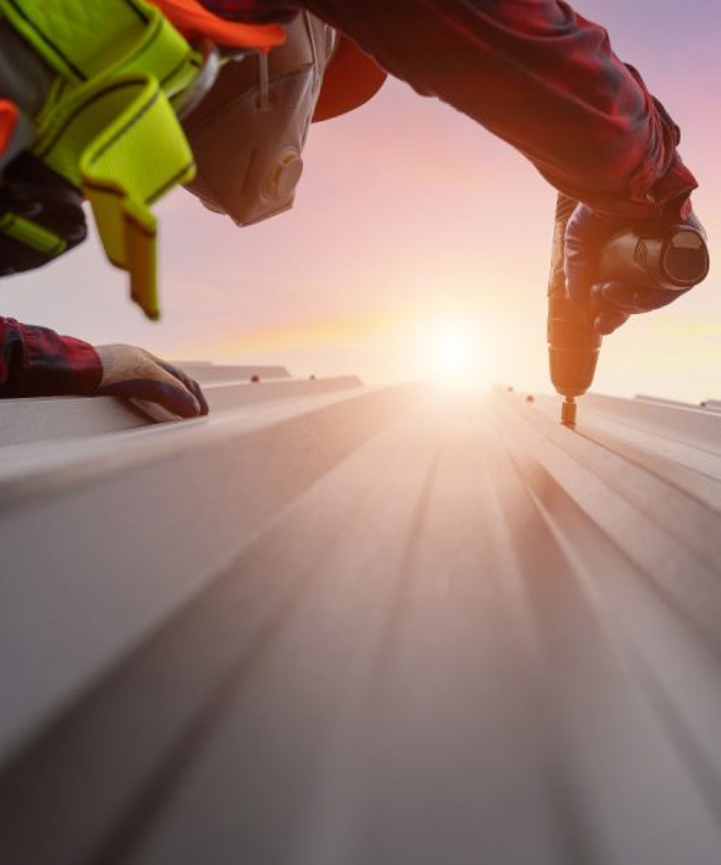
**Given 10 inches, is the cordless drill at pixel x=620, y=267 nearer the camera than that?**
nope

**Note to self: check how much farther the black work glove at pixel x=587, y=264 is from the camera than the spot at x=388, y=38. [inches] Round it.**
10 inches

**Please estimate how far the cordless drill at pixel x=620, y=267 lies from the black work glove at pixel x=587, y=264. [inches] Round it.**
2 inches

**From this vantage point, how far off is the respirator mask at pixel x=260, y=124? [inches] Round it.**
17 inches

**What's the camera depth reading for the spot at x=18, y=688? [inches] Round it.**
10 inches

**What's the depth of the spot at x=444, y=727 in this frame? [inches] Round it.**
10 inches

